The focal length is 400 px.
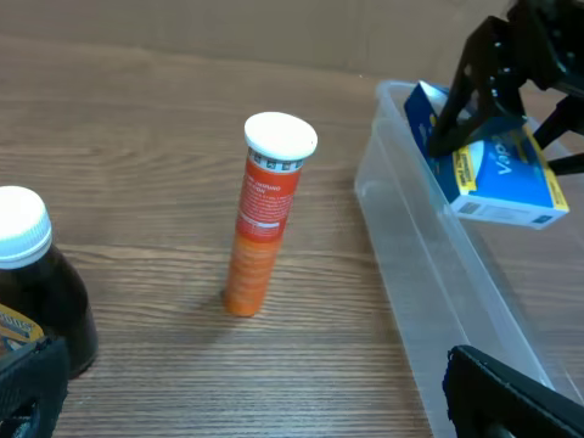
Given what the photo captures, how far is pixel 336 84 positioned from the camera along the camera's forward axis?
22.38 inches

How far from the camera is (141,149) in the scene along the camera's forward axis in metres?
0.37

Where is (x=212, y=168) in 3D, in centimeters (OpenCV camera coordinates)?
(-7.7, -4.8, 37.4)

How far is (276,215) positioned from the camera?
20.3 cm

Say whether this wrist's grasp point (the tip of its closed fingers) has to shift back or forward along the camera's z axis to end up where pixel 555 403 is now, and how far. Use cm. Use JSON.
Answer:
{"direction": "back", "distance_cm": 2.5}

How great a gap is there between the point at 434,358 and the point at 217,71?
0.44 metres

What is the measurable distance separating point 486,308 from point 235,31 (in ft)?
1.65

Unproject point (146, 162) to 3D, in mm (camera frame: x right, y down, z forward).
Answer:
(-137, -53, 360)

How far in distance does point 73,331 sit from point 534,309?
1.089 feet

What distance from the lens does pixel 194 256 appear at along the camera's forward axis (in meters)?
0.29

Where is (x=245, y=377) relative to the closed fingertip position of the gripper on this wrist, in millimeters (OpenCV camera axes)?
(-19, 61, 140)

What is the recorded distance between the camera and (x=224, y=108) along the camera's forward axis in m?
0.46

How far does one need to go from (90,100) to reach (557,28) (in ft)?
1.35

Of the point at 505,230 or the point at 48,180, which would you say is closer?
the point at 48,180

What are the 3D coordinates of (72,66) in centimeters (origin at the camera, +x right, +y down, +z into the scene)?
(-27.1, -18.9, 46.2)

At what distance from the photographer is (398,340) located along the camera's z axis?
28.0cm

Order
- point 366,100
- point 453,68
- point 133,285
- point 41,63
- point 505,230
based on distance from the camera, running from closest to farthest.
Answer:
point 133,285, point 505,230, point 41,63, point 366,100, point 453,68

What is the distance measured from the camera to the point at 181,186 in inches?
13.62

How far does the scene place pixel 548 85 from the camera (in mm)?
208

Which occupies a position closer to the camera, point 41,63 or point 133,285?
point 133,285

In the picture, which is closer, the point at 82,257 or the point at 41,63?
the point at 82,257

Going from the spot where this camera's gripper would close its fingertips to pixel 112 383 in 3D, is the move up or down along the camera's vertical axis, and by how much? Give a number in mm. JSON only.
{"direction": "down", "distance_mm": 59}

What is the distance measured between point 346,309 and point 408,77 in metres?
0.48

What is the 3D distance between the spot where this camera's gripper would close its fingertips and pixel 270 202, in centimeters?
10.8

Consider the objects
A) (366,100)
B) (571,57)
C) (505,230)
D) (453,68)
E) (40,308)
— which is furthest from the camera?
(453,68)

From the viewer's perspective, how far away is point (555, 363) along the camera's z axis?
0.29m

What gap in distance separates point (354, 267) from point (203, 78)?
0.33m
